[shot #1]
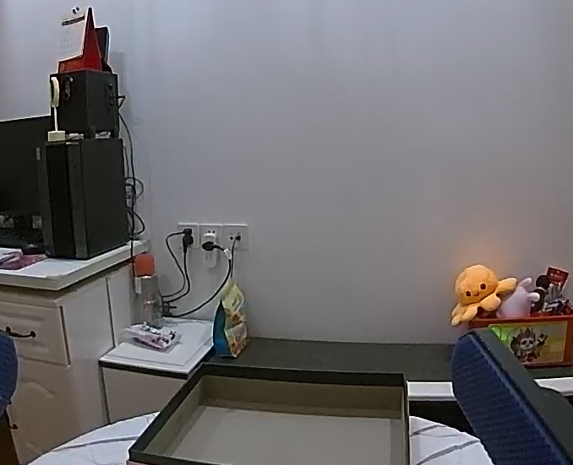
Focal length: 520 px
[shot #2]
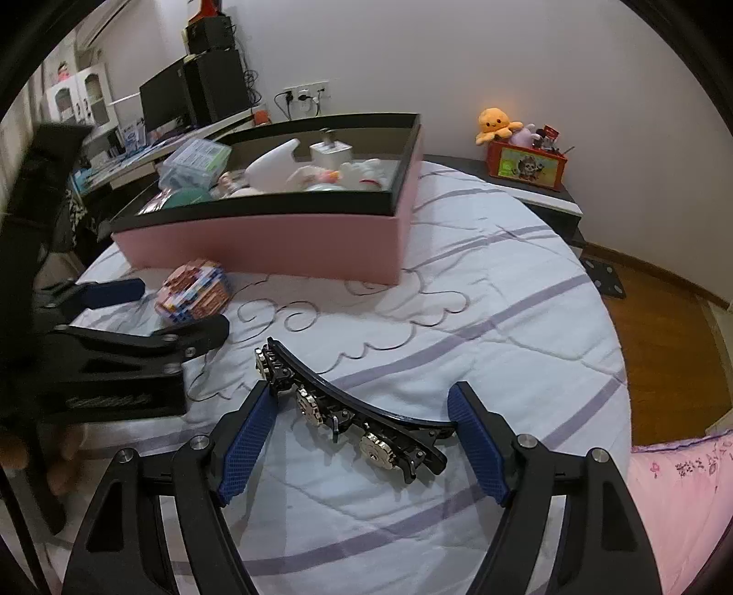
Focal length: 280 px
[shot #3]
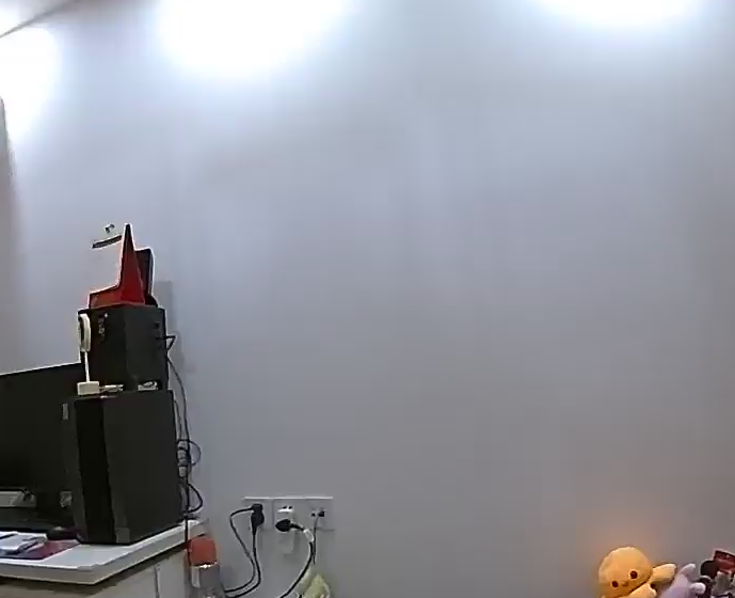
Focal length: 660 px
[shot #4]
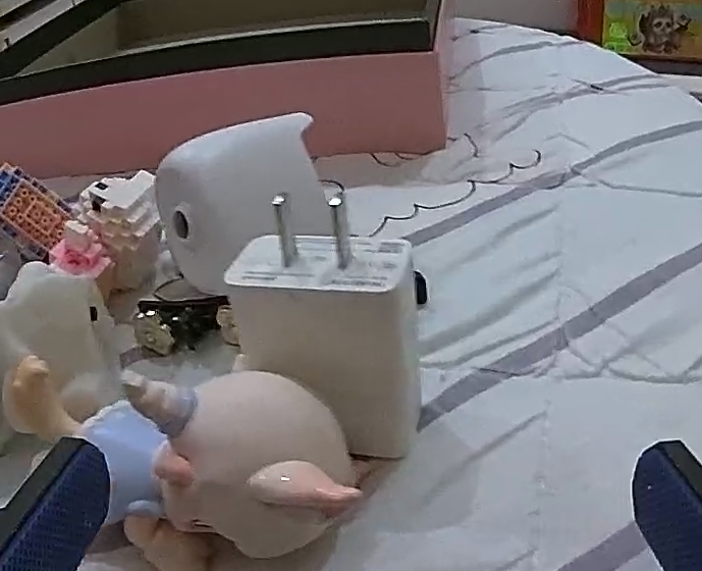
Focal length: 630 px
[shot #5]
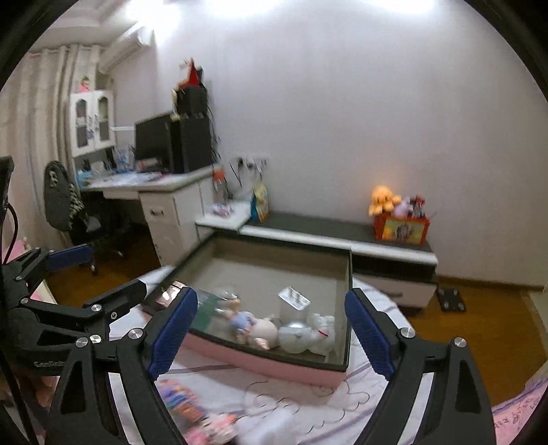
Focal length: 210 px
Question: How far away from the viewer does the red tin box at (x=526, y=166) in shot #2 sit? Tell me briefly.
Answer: Close to 86 centimetres.

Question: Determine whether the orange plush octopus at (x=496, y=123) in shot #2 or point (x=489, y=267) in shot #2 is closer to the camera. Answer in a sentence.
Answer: Point (x=489, y=267) in shot #2 sits closer.

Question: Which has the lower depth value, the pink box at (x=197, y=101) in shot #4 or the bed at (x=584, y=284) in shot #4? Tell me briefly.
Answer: Closer: the bed

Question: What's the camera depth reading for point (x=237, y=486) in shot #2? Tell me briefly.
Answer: Close to 7 centimetres.

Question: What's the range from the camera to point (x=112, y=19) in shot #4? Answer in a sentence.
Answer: Point (x=112, y=19) in shot #4 sits about 46 centimetres away.

